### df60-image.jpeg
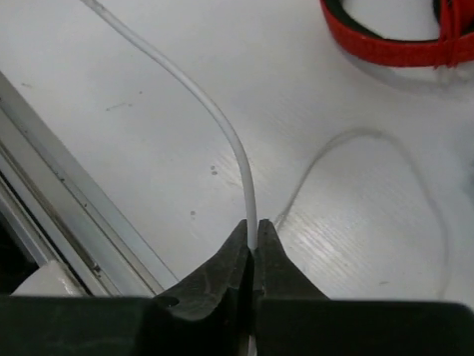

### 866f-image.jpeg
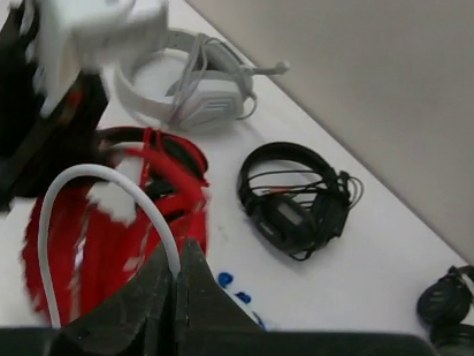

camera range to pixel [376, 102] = 74.3 cm
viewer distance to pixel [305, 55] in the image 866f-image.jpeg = 77.3 cm
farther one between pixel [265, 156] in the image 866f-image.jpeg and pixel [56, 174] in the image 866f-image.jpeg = pixel [265, 156] in the image 866f-image.jpeg
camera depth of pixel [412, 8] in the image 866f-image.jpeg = 63.7 cm
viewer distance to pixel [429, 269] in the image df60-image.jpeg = 26.9 cm
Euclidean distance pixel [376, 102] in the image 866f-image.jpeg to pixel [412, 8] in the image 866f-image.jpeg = 15.2 cm
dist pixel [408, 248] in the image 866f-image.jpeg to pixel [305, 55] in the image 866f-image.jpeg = 36.1 cm
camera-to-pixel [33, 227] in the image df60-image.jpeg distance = 37.7 cm
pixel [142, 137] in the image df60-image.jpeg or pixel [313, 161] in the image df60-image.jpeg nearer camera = pixel [313, 161] in the image df60-image.jpeg
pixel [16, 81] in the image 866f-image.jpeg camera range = 21.3 cm
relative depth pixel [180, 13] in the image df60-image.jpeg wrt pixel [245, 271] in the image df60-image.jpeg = 31.7 cm
